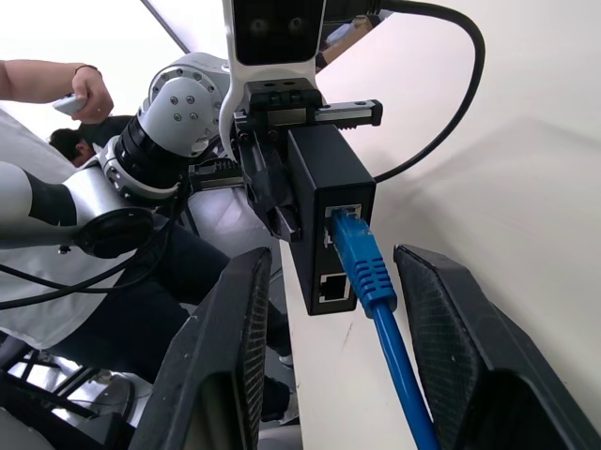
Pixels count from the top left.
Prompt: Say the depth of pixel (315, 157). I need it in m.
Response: roughly 0.133 m

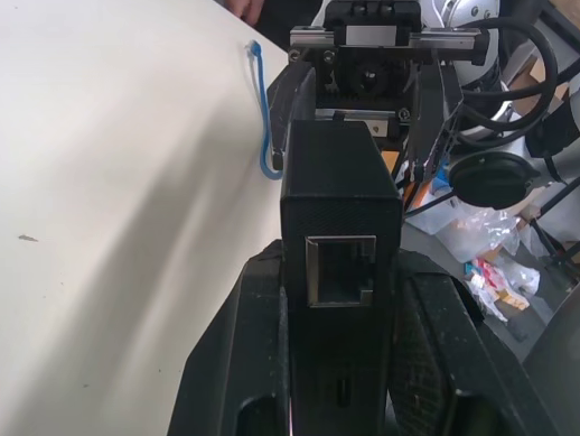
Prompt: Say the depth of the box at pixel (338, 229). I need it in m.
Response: roughly 0.074 m

